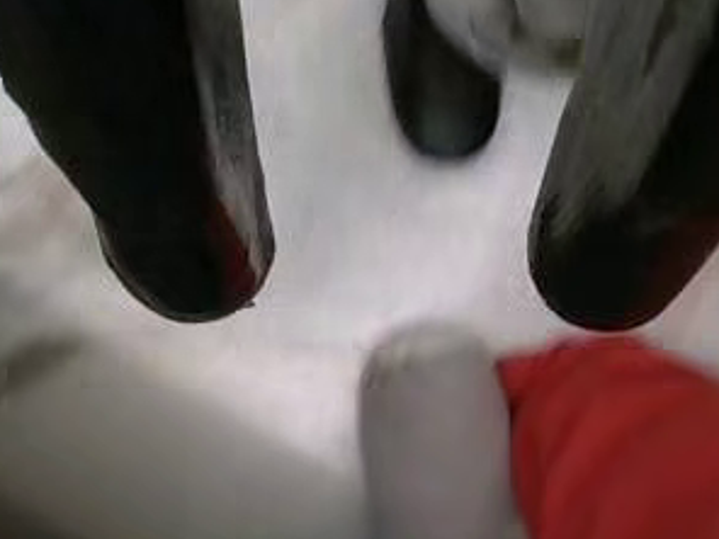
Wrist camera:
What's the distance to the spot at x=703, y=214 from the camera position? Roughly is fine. The depth of the spot at x=703, y=214 is 7 centimetres.
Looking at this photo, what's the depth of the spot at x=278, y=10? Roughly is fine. In this image, the depth of the spot at x=278, y=10 is roughly 62 centimetres.
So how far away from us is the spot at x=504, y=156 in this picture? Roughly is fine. The z-distance from the camera to the spot at x=504, y=156 is 63 centimetres.
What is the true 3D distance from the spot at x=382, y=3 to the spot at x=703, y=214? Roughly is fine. Going straight from the spot at x=382, y=3 to the spot at x=703, y=214 covers 57 centimetres.
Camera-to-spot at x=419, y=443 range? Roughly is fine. Along the camera's viewing axis, the spot at x=419, y=443 is 56 centimetres out.
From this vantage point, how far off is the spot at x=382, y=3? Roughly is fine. From where the picture was taken, the spot at x=382, y=3 is about 62 centimetres away.
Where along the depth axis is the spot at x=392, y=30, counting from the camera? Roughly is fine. From the viewpoint of this photo, the spot at x=392, y=30 is 59 centimetres away.
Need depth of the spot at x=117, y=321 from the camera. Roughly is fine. The range from the camera to the spot at x=117, y=321 is 62 centimetres.
